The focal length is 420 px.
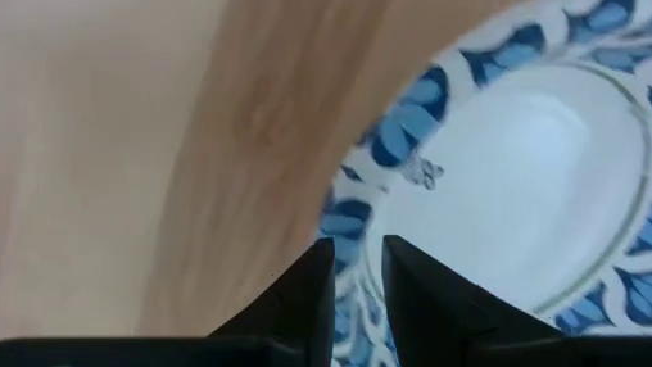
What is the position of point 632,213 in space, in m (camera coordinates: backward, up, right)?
(-0.174, -0.013, 0.127)

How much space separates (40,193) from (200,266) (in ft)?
0.193

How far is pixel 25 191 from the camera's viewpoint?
127 millimetres

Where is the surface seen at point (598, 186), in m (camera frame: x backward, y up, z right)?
(-0.172, -0.001, 0.112)

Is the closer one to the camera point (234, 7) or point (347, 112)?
point (234, 7)

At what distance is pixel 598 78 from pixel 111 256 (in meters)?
0.184

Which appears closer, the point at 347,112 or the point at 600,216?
the point at 347,112

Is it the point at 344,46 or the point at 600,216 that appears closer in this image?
the point at 344,46

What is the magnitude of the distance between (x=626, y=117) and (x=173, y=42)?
0.163m

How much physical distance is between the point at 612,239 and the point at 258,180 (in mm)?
151

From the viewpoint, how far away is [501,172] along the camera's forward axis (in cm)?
16.4

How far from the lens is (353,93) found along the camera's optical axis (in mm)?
143

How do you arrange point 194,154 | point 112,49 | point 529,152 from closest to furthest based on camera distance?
point 112,49 → point 194,154 → point 529,152

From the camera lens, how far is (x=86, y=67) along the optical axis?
4.60 inches

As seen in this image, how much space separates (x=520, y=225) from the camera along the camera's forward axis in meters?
0.178

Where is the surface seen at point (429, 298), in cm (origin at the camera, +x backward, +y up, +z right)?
(-7.1, -2.0, 1.8)

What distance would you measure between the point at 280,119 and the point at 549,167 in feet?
0.361

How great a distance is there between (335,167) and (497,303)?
9.3 centimetres

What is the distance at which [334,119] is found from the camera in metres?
0.145

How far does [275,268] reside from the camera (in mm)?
168

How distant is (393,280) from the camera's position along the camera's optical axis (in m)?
0.091

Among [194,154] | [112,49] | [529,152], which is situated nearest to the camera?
[112,49]

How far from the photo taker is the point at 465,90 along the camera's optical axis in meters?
0.108
